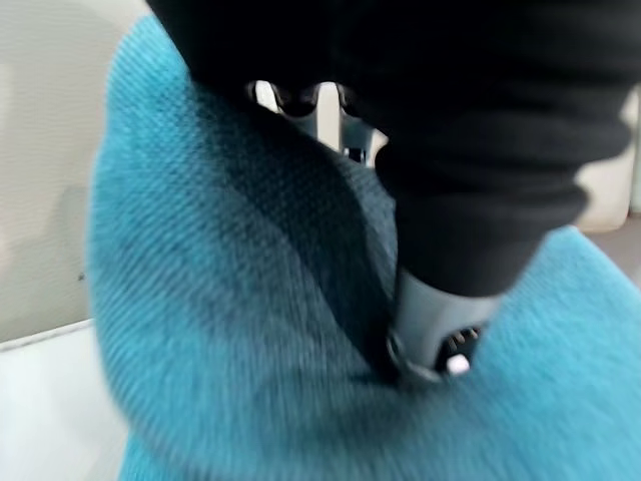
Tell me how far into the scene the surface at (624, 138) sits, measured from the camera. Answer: About 2 in.
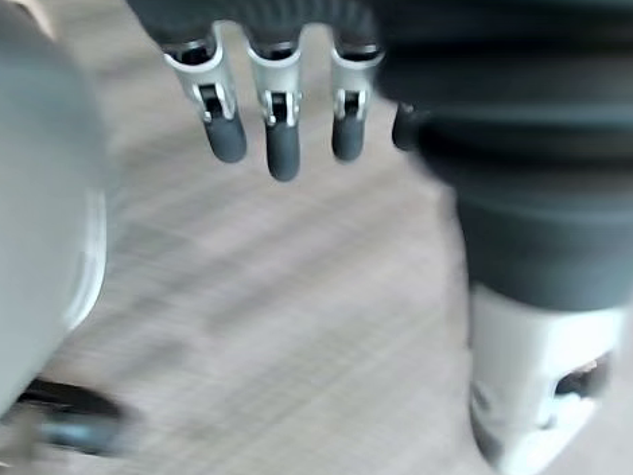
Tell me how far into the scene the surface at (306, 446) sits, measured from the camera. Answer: About 24 in.
